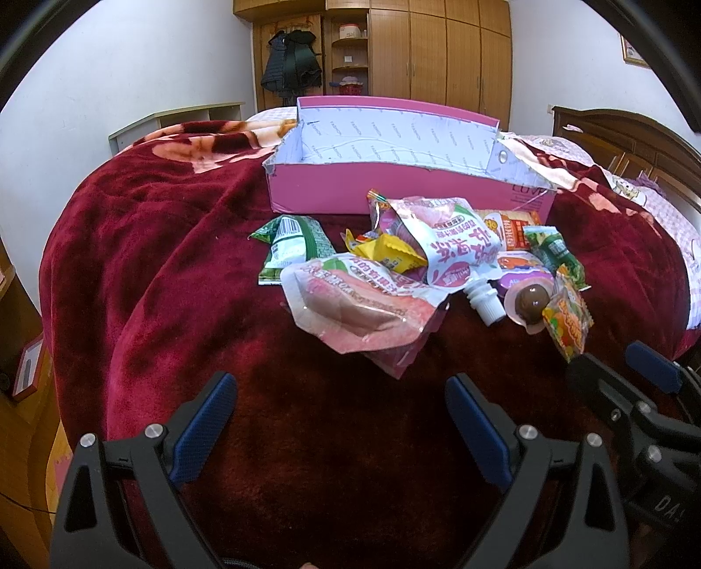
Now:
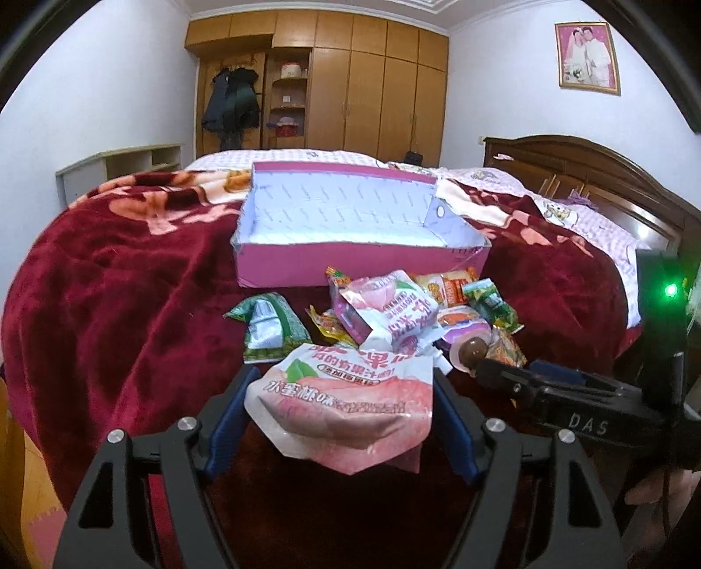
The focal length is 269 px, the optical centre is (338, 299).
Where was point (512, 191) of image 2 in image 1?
[581, 160]
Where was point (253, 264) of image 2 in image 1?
[285, 185]
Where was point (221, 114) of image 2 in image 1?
[281, 74]
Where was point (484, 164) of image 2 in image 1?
[554, 134]
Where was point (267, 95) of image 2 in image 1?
[327, 55]
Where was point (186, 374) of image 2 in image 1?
[196, 293]
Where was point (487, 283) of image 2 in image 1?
[552, 231]
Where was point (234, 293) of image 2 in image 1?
[267, 218]
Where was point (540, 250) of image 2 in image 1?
[609, 218]
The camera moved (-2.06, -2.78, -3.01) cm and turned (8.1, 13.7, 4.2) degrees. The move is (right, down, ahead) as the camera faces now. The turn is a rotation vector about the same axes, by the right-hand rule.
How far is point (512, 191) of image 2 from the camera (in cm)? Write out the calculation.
Match in image 1: (581, 160)
Lens distortion: too large to triangulate
Depth ≈ 102.1 cm
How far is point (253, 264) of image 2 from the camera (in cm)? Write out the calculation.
Match in image 1: (285, 185)
Lens distortion: too large to triangulate
Depth ≈ 22.9 cm
